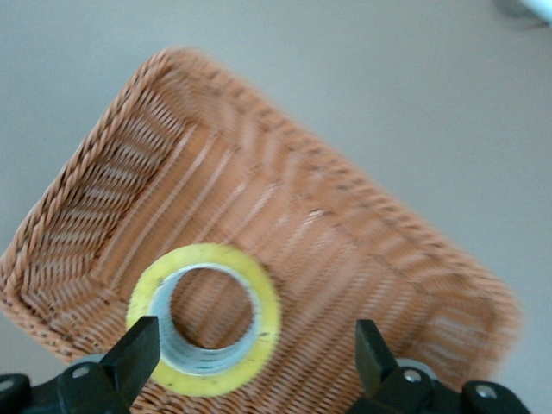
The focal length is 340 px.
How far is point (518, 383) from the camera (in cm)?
30.8
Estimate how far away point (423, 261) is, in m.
0.268
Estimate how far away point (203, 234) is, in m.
0.304
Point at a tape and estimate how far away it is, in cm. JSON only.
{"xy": [191, 370], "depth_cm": 24.6}
